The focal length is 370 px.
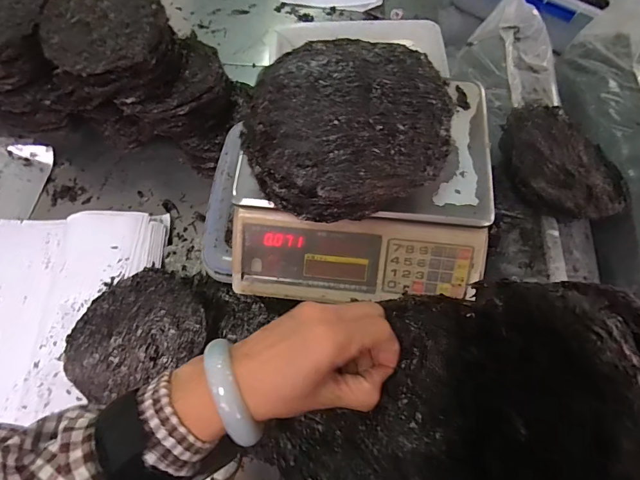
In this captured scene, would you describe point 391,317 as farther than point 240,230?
No

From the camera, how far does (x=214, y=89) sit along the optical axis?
0.69 meters

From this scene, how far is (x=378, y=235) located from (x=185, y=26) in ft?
2.71

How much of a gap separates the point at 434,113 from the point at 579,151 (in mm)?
349

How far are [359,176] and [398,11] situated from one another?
2.631ft

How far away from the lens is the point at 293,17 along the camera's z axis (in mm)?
967

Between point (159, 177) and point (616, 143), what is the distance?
86.6 cm

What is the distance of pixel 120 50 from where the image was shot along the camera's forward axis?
1.973 ft

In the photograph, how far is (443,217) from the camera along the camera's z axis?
1.457 ft

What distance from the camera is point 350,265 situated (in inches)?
19.33

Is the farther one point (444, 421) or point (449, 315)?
point (449, 315)

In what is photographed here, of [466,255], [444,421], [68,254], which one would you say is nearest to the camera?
[444,421]

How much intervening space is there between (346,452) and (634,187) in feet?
2.07

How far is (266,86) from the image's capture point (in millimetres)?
403

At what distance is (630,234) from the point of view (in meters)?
0.56

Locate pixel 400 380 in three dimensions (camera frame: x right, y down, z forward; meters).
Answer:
(0.060, 0.105, 0.276)

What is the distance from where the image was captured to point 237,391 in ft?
0.76

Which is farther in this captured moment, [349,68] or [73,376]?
[73,376]

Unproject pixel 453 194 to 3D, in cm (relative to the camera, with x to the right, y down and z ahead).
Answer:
(16.4, -5.5, 45.3)

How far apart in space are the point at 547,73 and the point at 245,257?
0.64 meters

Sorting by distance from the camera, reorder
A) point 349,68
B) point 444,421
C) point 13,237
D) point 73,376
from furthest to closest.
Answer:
1. point 13,237
2. point 73,376
3. point 349,68
4. point 444,421

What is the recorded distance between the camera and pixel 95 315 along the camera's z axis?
571 millimetres

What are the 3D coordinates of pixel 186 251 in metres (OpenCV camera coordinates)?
(-0.251, 0.022, 0.698)
